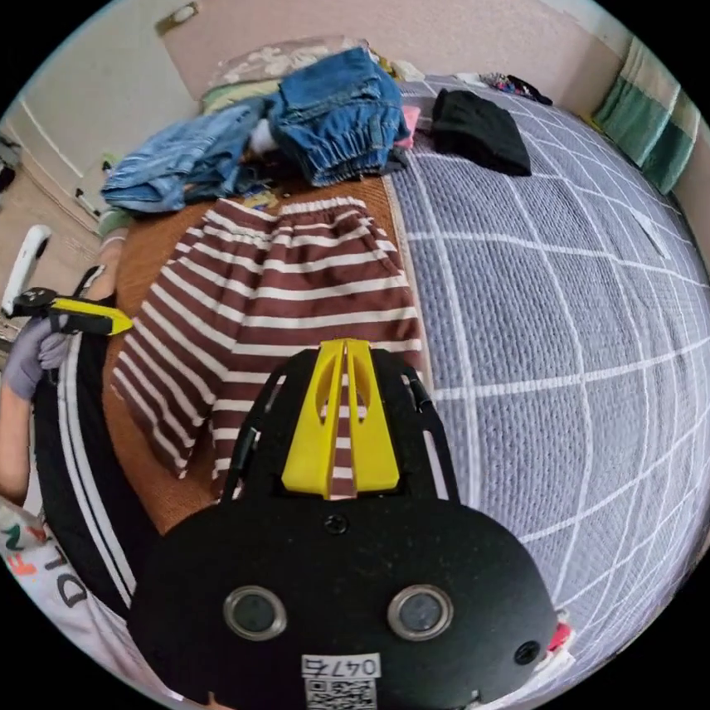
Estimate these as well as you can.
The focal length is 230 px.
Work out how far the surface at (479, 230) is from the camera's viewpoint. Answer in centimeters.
27.9 centimeters.
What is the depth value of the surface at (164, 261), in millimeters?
333 millimeters.
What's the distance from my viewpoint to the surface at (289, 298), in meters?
0.271 meters.
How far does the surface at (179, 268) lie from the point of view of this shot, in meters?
0.309 meters.
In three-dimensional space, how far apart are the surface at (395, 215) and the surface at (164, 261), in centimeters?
42.4 centimeters.
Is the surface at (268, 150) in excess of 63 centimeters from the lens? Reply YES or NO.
NO.
